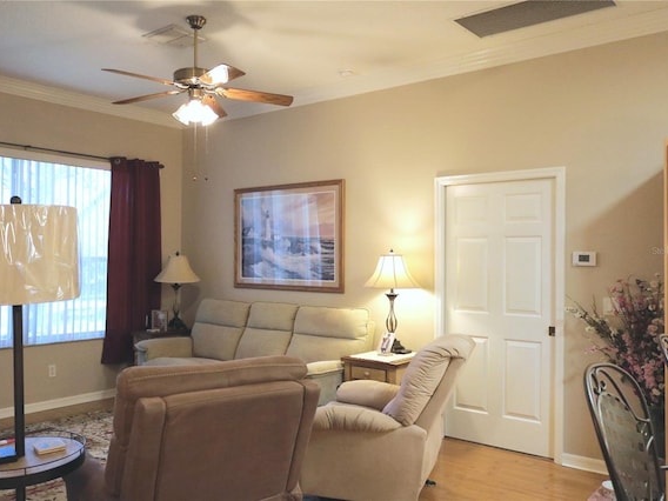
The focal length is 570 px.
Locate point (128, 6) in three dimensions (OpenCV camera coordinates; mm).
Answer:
(-1267, -1506, 3510)

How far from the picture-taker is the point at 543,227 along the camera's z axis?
4.10 m

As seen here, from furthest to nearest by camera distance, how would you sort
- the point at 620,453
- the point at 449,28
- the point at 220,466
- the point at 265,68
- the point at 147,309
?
the point at 147,309 > the point at 265,68 > the point at 449,28 > the point at 220,466 > the point at 620,453

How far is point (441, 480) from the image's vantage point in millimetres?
3672

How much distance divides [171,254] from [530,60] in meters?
4.12

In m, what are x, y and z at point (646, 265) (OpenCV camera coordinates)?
(1.96, 0.09, 3.67)

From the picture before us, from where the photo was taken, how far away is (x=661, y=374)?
11.1ft

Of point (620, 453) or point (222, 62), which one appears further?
point (222, 62)

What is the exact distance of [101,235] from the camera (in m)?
5.66

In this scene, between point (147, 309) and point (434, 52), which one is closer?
point (434, 52)

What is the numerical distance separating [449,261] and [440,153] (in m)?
0.86

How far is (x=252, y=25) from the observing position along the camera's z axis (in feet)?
12.5

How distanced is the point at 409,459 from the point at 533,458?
1505mm

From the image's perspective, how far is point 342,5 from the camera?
138 inches

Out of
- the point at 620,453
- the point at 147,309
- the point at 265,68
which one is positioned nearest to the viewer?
the point at 620,453

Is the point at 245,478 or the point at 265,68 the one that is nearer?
the point at 245,478

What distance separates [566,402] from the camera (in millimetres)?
3948

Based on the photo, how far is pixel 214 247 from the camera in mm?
6141

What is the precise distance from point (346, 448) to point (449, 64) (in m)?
2.97

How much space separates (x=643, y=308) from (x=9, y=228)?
3.41 m

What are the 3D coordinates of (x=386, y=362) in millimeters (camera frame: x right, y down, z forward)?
(373, 804, 4122)

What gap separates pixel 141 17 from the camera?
3.66 m

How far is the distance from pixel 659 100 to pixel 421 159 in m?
1.68
